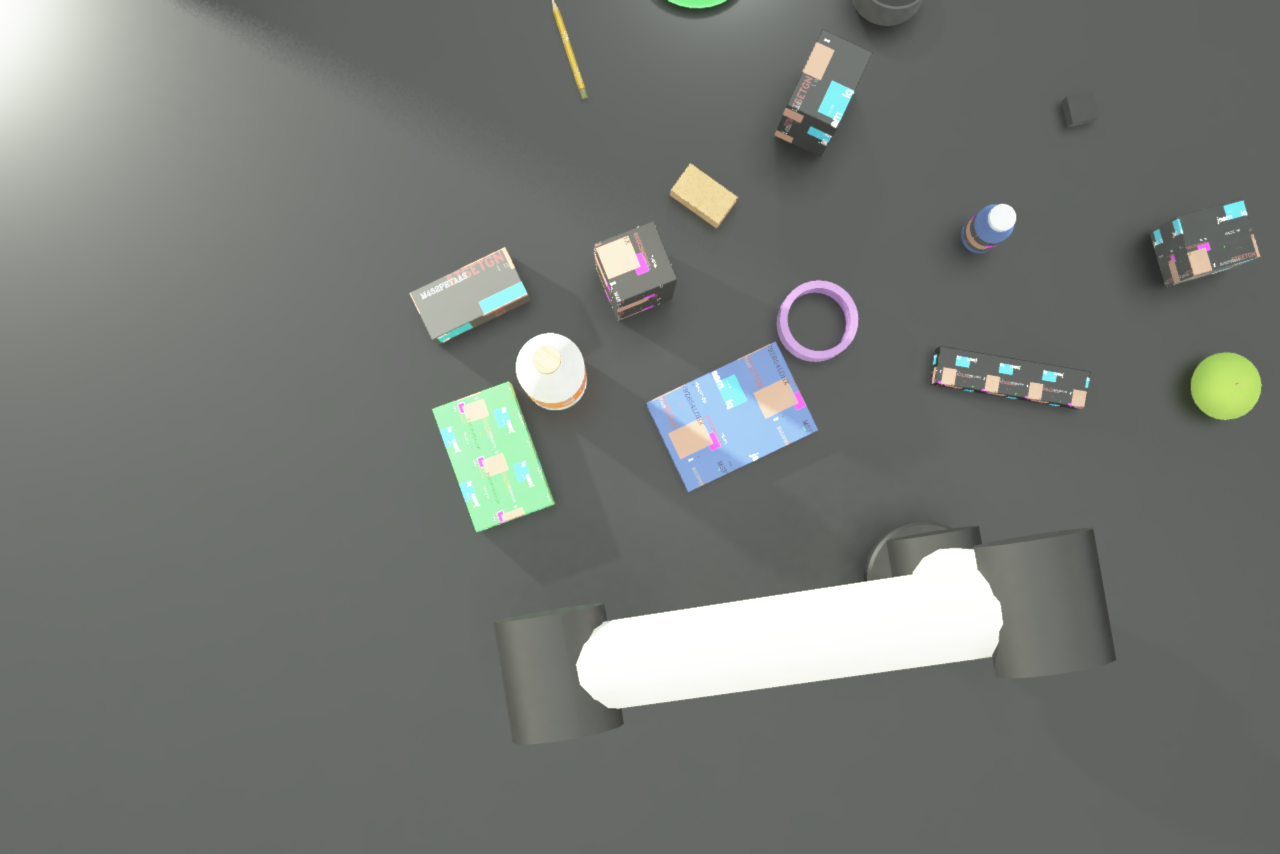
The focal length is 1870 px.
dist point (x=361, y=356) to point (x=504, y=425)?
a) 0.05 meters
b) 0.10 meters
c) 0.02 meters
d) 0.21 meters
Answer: d
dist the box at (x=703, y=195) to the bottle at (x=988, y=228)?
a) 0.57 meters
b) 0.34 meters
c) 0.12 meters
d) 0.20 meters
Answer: b
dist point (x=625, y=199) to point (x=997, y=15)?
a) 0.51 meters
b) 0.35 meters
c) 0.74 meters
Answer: a
